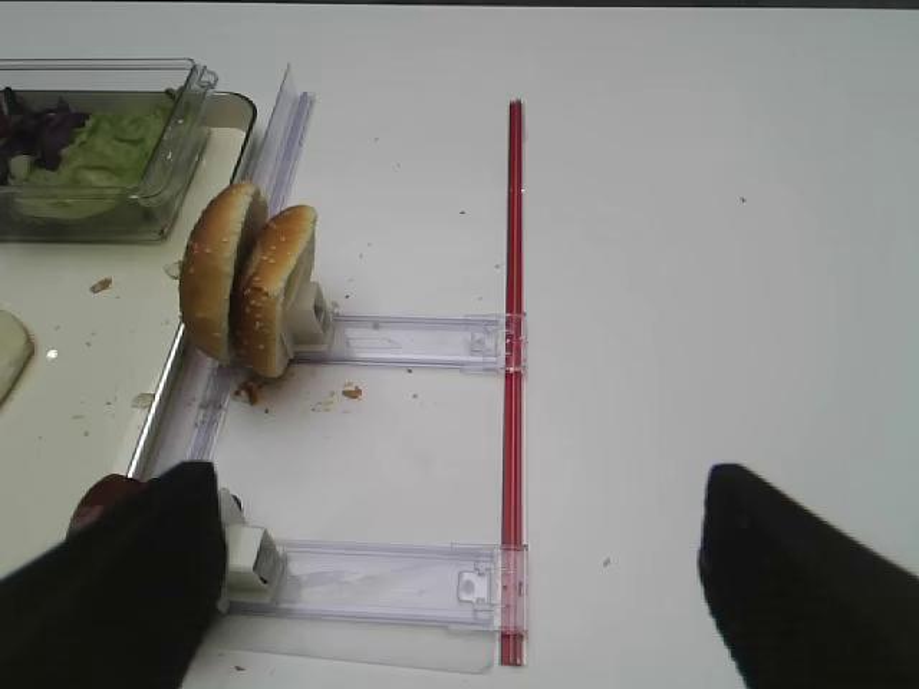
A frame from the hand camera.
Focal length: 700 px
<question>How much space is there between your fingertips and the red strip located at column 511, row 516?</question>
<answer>Approximately 235 millimeters.</answer>
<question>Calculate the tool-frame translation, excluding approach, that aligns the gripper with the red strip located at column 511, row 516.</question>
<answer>Right: 25 millimeters, down: 141 millimeters.</answer>
